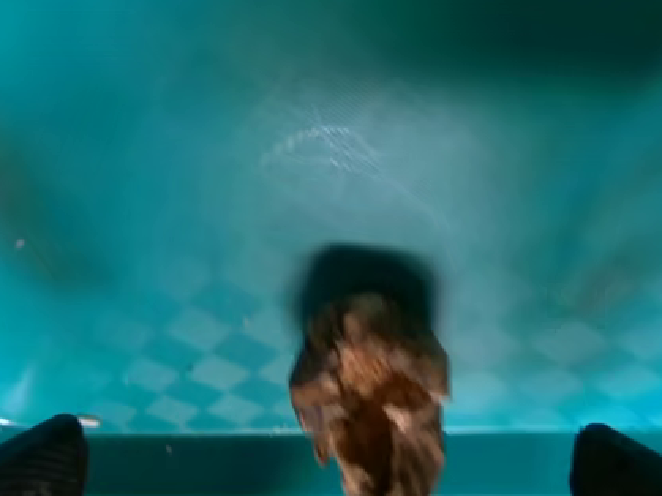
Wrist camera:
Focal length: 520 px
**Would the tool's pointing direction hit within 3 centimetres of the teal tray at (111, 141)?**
No

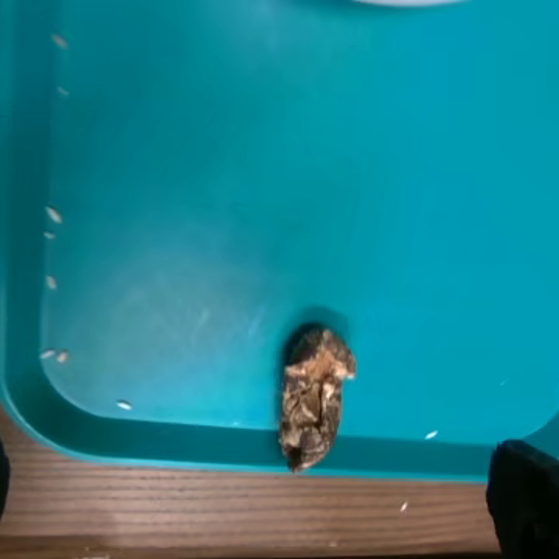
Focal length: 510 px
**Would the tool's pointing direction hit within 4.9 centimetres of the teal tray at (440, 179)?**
No

